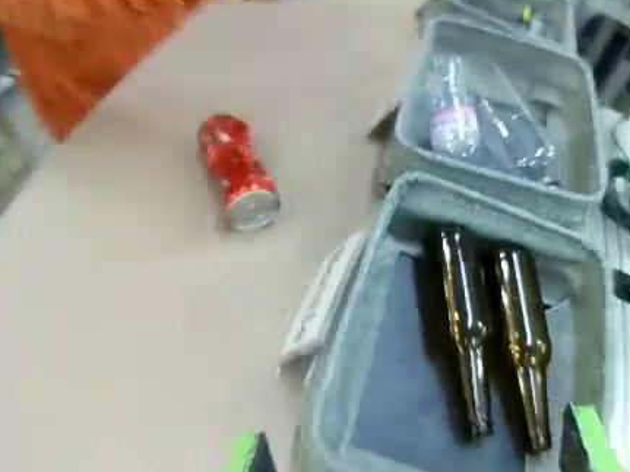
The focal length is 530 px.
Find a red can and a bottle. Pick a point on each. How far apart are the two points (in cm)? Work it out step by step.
Red can: pixel (246, 190), depth: about 44.9 cm
Bottle: pixel (526, 335), depth: about 45.1 cm
Offset in the image plane: about 27.7 cm
Depth offset = 45.1 - 44.9 = 0.2 cm
Distance = sqrt(offset in the image plane^2 + depth offset^2) = sqrt(27.7^2 + 0.2^2) = 27.7 cm
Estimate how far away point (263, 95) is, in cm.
59.0
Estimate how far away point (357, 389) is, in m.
0.428
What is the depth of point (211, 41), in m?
0.625
